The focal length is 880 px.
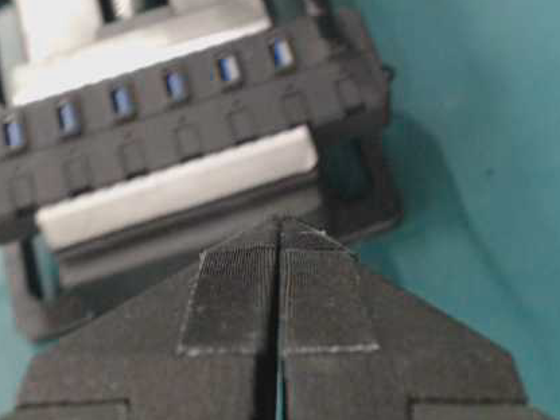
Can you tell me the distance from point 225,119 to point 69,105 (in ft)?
0.198

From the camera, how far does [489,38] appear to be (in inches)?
15.35

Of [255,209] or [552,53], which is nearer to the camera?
[255,209]

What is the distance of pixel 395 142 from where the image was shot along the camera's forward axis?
14.81 inches

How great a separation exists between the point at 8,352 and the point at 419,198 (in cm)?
17.9

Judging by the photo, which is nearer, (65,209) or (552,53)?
(65,209)

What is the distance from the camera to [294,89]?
32.6cm

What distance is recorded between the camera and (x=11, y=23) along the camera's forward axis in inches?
16.64

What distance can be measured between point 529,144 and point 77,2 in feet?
0.667

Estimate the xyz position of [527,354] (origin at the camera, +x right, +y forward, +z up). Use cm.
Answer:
(9.5, 33.5, -5.6)

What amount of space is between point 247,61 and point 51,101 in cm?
7.6

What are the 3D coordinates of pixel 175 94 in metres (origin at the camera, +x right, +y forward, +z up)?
(-0.039, 0.329, 0.043)

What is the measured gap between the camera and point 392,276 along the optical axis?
1.161 feet

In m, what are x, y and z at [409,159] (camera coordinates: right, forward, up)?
(0.055, 0.372, 0.021)

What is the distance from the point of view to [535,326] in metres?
0.338

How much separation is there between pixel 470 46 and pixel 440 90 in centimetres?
2.6

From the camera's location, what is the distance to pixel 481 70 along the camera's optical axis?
38.4cm

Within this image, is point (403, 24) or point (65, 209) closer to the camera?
point (65, 209)

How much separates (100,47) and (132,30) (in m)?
0.015

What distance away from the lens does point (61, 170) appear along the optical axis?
12.67 inches

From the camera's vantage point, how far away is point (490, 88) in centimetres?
38.0
